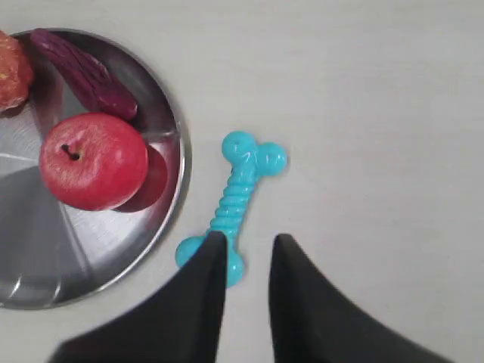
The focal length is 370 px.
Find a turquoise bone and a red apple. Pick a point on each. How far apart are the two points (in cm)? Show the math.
Turquoise bone: pixel (233, 197), depth: about 33.1 cm
Red apple: pixel (94, 160), depth: about 28.6 cm
Gap across the image: about 10.9 cm
Depth gap = 33.1 - 28.6 = 4.5 cm
Distance = sqrt(gap across the image^2 + depth gap^2) = sqrt(10.9^2 + 4.5^2) = 11.8 cm
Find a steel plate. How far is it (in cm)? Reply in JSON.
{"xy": [144, 235], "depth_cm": 33.8}
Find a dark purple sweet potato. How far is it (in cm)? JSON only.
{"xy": [85, 72], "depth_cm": 34.2}
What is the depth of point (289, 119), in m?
0.356
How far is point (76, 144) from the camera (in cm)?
28.9
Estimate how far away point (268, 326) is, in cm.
32.4
